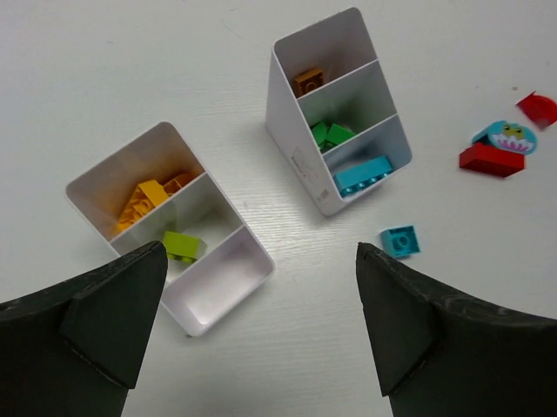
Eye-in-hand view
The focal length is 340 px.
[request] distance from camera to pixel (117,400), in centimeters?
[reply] Somewhere near 10.4 centimeters.
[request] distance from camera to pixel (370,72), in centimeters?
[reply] Somewhere near 33.2 centimeters.
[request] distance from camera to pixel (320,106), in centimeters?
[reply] Somewhere near 34.5 centimeters.
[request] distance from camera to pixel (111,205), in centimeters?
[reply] Somewhere near 30.6 centimeters.
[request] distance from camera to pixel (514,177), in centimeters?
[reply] Somewhere near 43.3 centimeters.
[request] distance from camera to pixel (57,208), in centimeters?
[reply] Somewhere near 37.1 centimeters.
